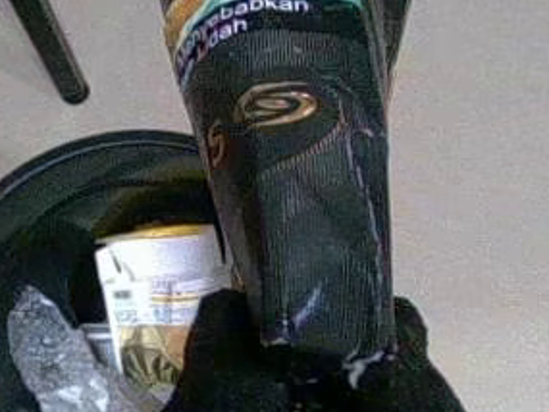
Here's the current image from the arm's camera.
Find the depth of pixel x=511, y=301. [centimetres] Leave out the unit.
70.1
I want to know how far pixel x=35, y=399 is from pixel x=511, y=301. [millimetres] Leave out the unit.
419
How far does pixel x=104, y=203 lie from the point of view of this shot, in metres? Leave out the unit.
0.567
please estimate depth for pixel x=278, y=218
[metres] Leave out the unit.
0.085
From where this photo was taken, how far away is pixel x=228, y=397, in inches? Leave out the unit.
2.8
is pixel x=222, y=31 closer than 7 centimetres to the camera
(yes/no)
No
